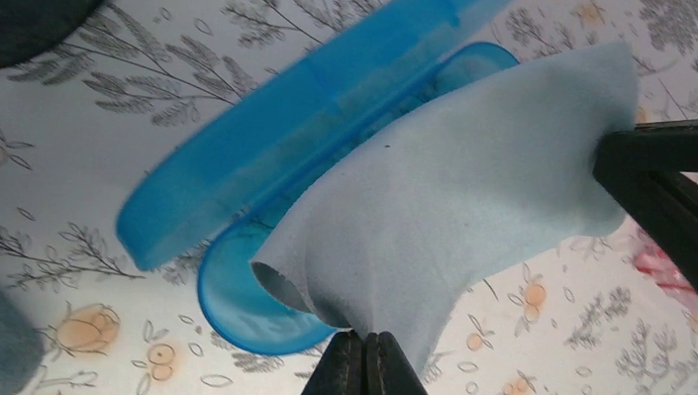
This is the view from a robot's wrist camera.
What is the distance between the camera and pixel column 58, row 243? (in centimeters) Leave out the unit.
14.5

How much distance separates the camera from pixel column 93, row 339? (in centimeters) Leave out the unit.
14.9

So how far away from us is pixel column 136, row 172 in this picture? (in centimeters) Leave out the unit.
15.3

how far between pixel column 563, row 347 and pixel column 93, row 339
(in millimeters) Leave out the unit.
222

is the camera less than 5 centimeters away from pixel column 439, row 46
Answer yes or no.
no

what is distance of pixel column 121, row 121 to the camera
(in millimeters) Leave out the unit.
151

